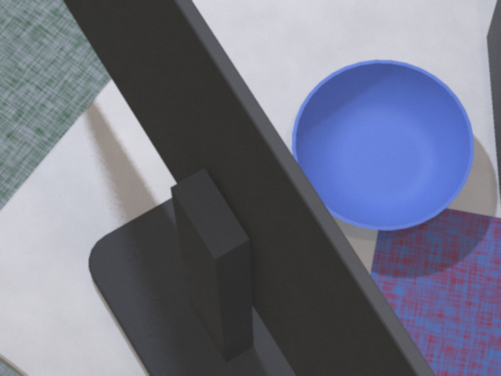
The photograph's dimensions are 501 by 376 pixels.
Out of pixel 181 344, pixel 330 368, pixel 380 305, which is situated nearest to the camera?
pixel 380 305

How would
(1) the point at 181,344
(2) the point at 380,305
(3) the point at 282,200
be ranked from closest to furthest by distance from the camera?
(2) the point at 380,305
(3) the point at 282,200
(1) the point at 181,344

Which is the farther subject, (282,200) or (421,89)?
(421,89)

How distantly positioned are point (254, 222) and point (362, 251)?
0.34m

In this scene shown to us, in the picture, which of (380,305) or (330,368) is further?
(330,368)

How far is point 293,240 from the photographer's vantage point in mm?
946

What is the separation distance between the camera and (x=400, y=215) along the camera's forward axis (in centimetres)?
135.8

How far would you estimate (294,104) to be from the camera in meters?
1.41

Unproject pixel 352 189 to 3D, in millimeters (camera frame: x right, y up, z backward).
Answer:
(81, -2, -1378)

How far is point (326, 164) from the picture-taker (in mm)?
1381

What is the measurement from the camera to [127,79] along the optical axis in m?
1.21

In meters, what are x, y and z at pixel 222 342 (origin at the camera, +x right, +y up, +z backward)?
(-0.020, -0.113, -1.274)

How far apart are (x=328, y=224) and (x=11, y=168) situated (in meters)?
1.28

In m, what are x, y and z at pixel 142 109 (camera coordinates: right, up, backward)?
(-0.076, 0.055, -1.222)

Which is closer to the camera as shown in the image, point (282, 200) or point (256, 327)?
point (282, 200)

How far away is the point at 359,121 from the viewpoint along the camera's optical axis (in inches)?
55.02

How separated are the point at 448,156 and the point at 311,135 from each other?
0.11 m

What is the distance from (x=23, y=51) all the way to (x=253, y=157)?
1.26m

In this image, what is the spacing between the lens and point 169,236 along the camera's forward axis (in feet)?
4.47

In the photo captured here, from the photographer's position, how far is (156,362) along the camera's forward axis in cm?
132.8

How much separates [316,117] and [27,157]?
788mm

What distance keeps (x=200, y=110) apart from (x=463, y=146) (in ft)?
1.34

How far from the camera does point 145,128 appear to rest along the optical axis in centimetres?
125.8
